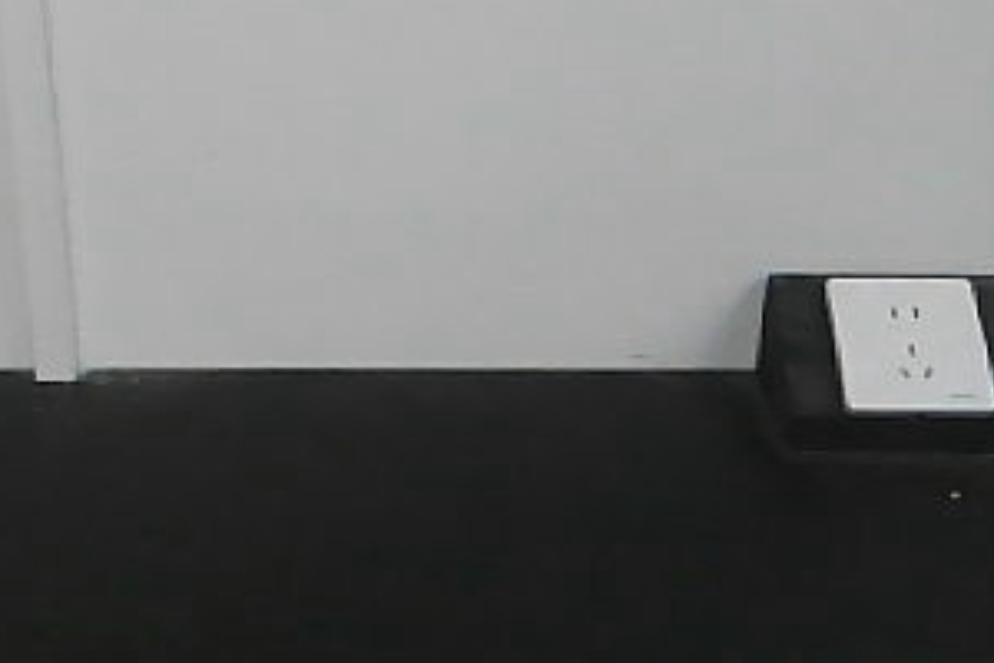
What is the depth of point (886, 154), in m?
0.956
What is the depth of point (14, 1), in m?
0.903
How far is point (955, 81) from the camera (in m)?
0.941
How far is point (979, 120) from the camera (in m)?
0.952
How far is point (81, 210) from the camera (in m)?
0.972
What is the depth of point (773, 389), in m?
0.967
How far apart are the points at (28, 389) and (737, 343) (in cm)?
44.0
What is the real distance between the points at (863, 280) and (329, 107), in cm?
33.3
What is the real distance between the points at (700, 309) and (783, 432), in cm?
9.6
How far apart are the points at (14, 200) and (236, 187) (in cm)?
13.2
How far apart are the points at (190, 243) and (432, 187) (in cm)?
15.1
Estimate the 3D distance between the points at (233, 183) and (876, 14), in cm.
38.4
